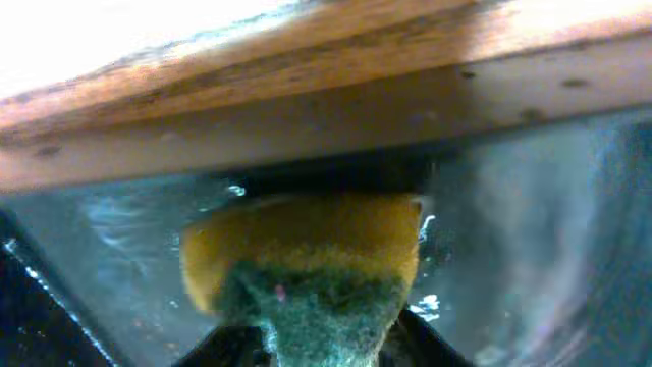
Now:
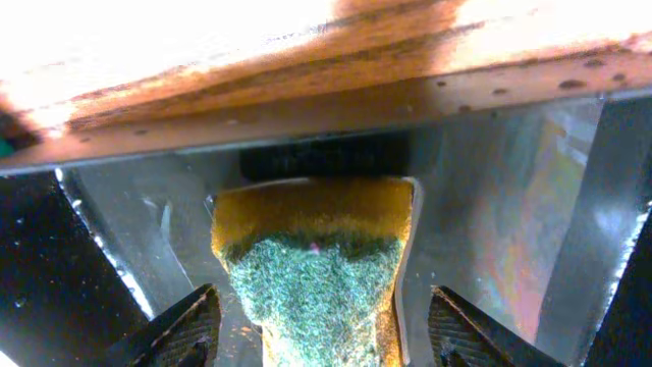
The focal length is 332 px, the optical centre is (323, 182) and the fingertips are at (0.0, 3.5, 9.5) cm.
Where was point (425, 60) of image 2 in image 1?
[440, 46]
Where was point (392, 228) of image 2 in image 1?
[394, 264]
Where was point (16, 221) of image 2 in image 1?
out of view
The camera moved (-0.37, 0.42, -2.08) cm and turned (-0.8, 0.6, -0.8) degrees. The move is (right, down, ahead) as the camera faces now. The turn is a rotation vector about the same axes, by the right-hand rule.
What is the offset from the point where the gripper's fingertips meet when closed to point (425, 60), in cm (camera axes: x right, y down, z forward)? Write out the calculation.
Same point in image 1: (440, 46)
Lens distortion: small
With the camera's turn undone = (440, 46) rotated by (0.8, -0.6, 0.8) degrees = (439, 43)
Shift in y = 43 - 60 = -17 px
Pixels from centre = 43 - 182 = -139 px
Depth = (focal length * move down - pixels from centre * move ahead) / shift = (332 * 0.42 - (-139) * (-2.08)) / (-17) = (139.44 - 289.12) / (-17) = -149.68 / (-17) = 8.8 cm
Right of the camera = (x - centre x) * depth / focal length = (425 - 323) * 8.8 / 332 = 2.7 cm
Down from the camera = (y - centre y) * depth / focal length = (60 - 182) * 8.8 / 332 = -3.2 cm
Offset = (right, down, depth) - fingertips = (2.7, -3.2, 8.8) - (0.0, 3.5, 9.5) = (2.7, -6.7, -0.7) cm
If I closed now, would that point be between the fingertips? no
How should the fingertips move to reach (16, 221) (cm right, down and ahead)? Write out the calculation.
Same point in image 1: out of view, so can't triangulate
Depth by eye ~ 9.0 cm
Right of the camera = (x - centre x) * depth / focal length = (16 - 323) * 9.0 / 332 = -8.3 cm
Down from the camera = (y - centre y) * depth / focal length = (221 - 182) * 9.0 / 332 = 1.1 cm
Offset = (right, down, depth) - fingertips = (-8.3, 1.1, 9.0) - (0.0, 3.5, 9.5) = (-8.3, -2.4, -0.5) cm
If I closed now, would that point be between the fingertips? no
